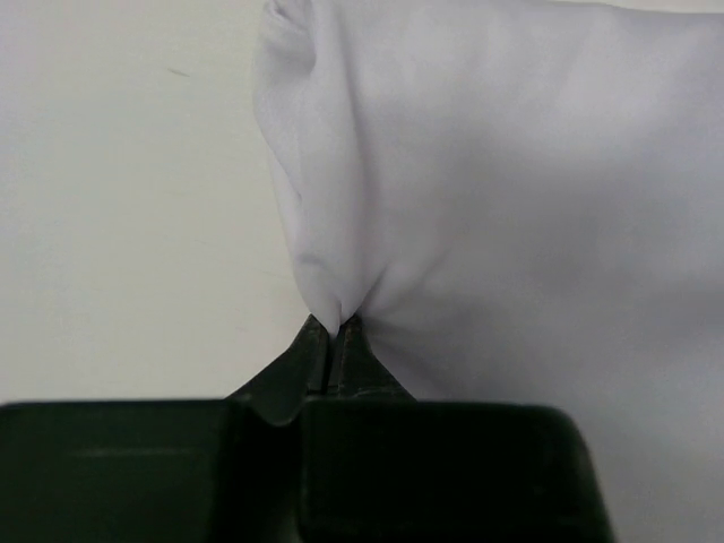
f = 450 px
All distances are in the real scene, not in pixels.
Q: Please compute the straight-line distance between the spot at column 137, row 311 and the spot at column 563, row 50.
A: 0.238 m
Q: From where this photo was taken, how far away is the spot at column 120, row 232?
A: 0.245 m
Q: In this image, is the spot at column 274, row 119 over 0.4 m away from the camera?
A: no
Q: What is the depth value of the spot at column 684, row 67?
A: 0.134 m
